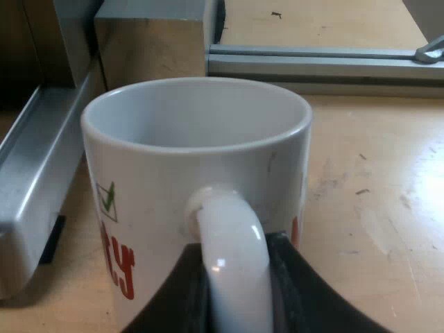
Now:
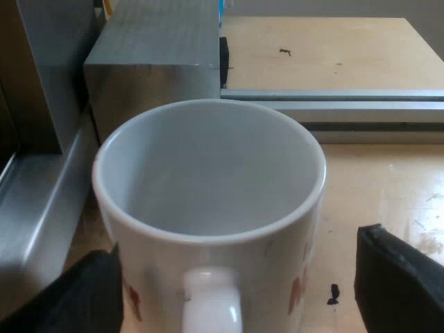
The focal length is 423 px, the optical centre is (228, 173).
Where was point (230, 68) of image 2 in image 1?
[225, 28]
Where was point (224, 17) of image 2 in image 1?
out of view
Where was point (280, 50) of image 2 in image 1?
[272, 13]
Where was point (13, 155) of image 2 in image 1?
[38, 87]
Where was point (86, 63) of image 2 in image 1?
[96, 16]
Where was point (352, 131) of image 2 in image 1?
[321, 84]
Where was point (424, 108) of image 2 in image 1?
[382, 65]
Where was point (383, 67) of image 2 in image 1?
[362, 31]
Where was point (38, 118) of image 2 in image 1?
[58, 58]
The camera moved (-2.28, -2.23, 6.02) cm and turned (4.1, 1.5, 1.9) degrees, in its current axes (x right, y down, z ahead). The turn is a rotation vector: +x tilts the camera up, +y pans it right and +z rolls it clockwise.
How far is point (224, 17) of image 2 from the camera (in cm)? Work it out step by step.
Same point in image 1: out of view, so can't triangulate
Estimated depth ≈ 51.8 cm
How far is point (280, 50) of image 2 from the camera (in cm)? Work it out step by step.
Same point in image 1: (272, 13)
Lens distortion: small
Without the rotation = (272, 13) rotated by (-4.1, -1.5, -1.9) degrees = (255, 46)
Parallax in x = 255 − 280 = -25 px
Pixels from centre = 255 − 228 = 27 px
Depth = (focal length × move right − pixels from centre × move ahead) / parallax = (423 × (-2.28) − 27 × 6.02) / (-25) = (-964.44 − 162.54) / (-25) = -1126.98 / (-25) = 45.1 cm
